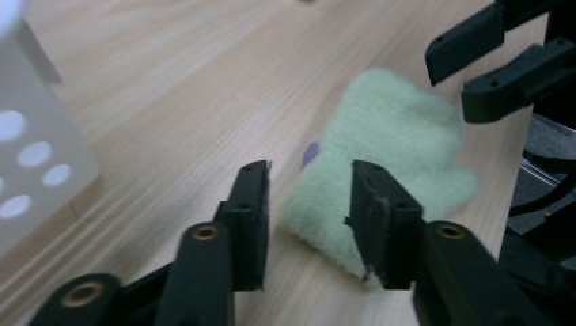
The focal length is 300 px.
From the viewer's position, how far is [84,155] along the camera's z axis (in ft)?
0.36

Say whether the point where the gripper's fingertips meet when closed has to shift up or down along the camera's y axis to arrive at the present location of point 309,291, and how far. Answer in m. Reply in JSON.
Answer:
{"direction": "down", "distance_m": 0.046}

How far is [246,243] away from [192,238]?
14 millimetres

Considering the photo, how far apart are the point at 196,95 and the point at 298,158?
0.215ft

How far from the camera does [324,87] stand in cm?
18.4

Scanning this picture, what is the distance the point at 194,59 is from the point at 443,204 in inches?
6.11

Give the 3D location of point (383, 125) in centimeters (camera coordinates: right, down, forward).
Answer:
(4.9, -1.9, 15.0)

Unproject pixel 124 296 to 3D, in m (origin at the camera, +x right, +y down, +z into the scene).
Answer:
(-0.034, 0.027, 0.060)

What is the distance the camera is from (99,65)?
15.8cm

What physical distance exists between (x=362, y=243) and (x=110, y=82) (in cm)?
14.9

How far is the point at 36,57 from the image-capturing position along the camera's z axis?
7.4 cm

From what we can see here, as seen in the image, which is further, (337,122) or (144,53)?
(144,53)

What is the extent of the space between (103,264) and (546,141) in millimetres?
1536

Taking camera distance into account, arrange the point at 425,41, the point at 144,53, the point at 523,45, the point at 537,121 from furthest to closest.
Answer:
the point at 537,121, the point at 523,45, the point at 425,41, the point at 144,53

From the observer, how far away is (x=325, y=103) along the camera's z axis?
0.18 m

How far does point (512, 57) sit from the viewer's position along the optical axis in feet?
0.81

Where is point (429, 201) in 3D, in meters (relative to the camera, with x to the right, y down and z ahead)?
(0.062, 0.017, 0.128)

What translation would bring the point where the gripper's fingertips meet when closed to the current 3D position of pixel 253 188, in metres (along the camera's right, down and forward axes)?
(-0.019, 0.000, -0.029)

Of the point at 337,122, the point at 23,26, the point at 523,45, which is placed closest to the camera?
the point at 23,26

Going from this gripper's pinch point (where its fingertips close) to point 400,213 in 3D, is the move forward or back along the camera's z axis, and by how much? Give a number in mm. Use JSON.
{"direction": "back", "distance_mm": 44}

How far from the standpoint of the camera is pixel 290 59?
191 millimetres

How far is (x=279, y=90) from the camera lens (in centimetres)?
17.6

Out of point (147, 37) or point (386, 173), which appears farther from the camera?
point (147, 37)

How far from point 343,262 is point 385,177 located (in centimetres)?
5.3

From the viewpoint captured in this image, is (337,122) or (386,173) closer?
(386,173)

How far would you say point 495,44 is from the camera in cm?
15.2

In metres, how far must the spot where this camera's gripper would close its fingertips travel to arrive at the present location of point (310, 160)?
0.03
